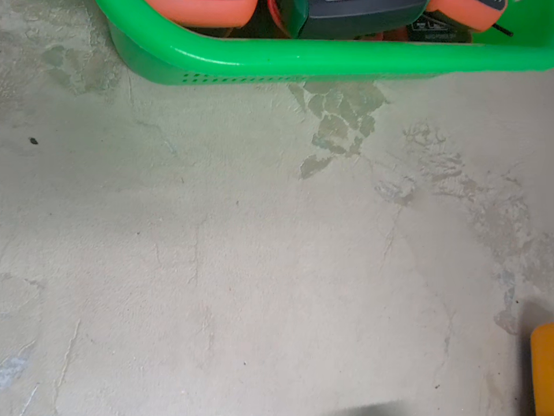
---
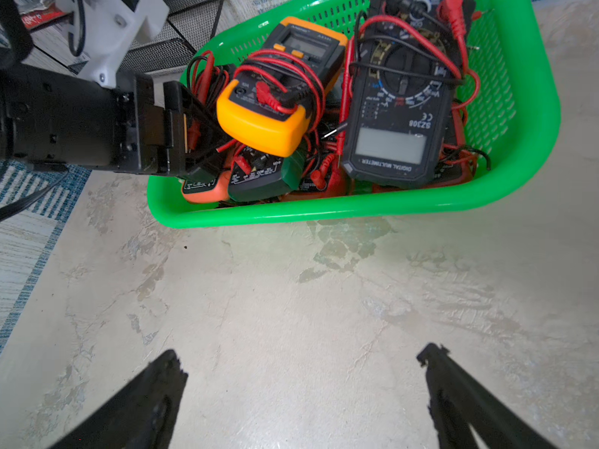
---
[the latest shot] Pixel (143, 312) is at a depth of 375 mm.
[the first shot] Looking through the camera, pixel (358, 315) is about 311 mm away.
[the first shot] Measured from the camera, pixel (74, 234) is 213 mm away.
